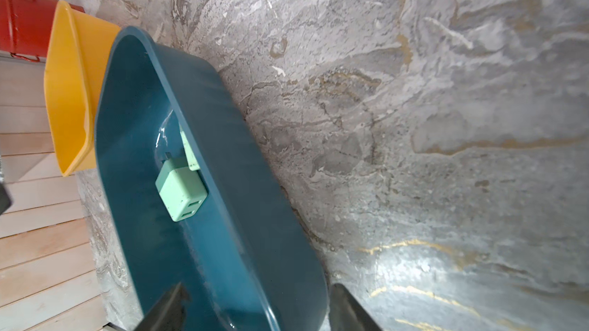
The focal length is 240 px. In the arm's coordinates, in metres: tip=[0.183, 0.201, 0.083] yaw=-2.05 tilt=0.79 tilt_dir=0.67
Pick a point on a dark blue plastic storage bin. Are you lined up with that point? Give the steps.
Dark blue plastic storage bin: pixel (213, 242)
Where the gripper would land, going straight down: (275, 288)
Gap right in the image ≈ -0.125 m
Gap up in the image ≈ -0.045 m (measured in the arm's xy plane; from this camera angle, the point appears above the landing spot)
Image right, in the arm's axes = (cos(yaw), sin(yaw)) = (cos(-2.05), sin(-2.05)) = (-0.461, -0.887)
Image up, in the arm's axes = (-sin(yaw), cos(yaw)) = (0.887, -0.461)
Move = gap right × image right + gap up × image up = -0.125 × (-0.461, -0.887) + (-0.045) × (0.887, -0.461) = (0.018, 0.132) m
New position = tip + move = (0.183, 0.201) + (0.018, 0.132) = (0.201, 0.333) m
Distance to move = √(0.018² + 0.132²) = 0.133 m
Lined up (within 0.02 m)? 0.133 ≥ 0.02, so no
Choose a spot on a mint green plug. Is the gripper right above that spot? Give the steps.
Mint green plug: pixel (181, 188)
Where the gripper would land, going straight down: (275, 288)
Gap right in the image ≈ -0.141 m
Gap up in the image ≈ 0.008 m
Image right, in the arm's axes = (cos(yaw), sin(yaw)) = (cos(-2.05), sin(-2.05)) = (-0.461, -0.887)
Image up, in the arm's axes = (-sin(yaw), cos(yaw)) = (0.887, -0.461)
Move = gap right × image right + gap up × image up = -0.141 × (-0.461, -0.887) + 0.008 × (0.887, -0.461) = (0.072, 0.121) m
New position = tip + move = (0.183, 0.201) + (0.072, 0.121) = (0.255, 0.322) m
Distance to move = √(0.072² + 0.121²) = 0.141 m
Lined up (within 0.02 m)? 0.141 ≥ 0.02, so no
